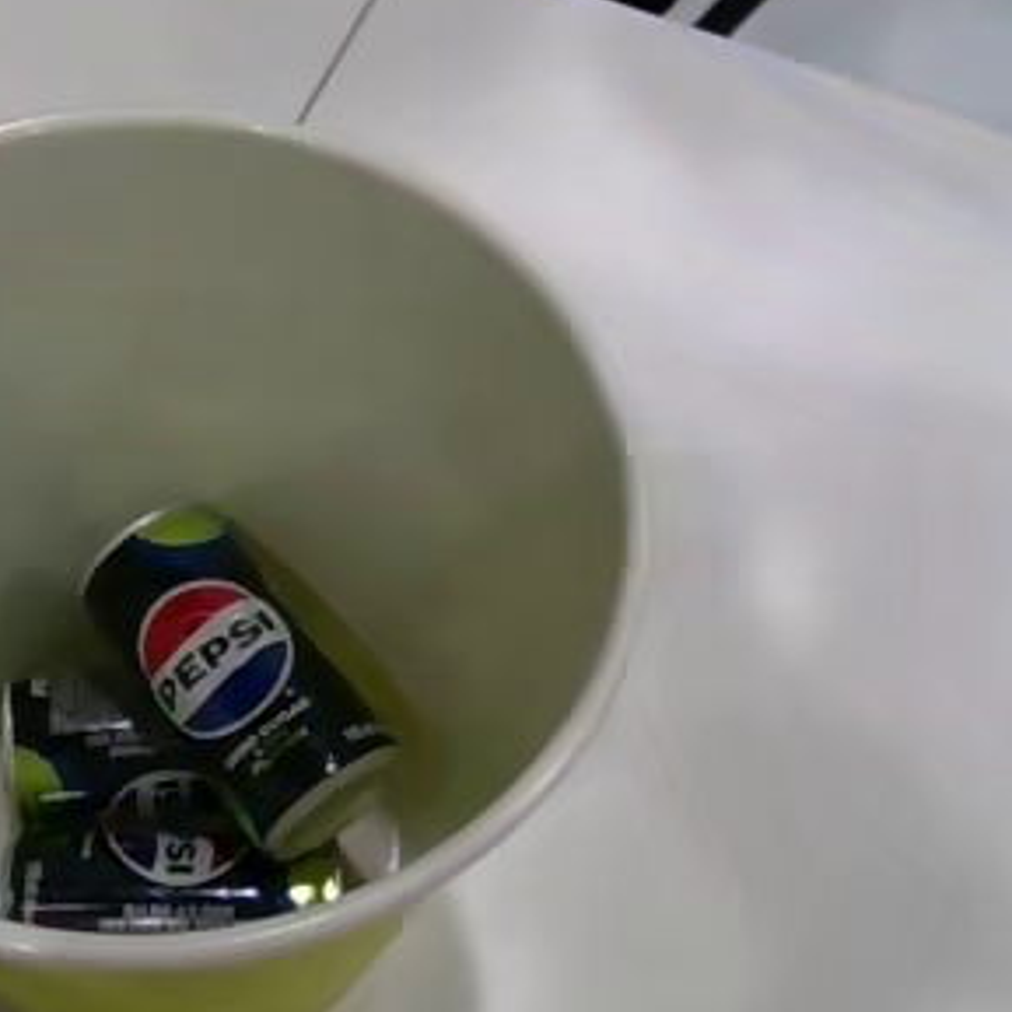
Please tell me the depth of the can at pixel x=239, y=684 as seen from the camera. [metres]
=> ~0.401 metres
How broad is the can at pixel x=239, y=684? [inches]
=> ~1.9 inches
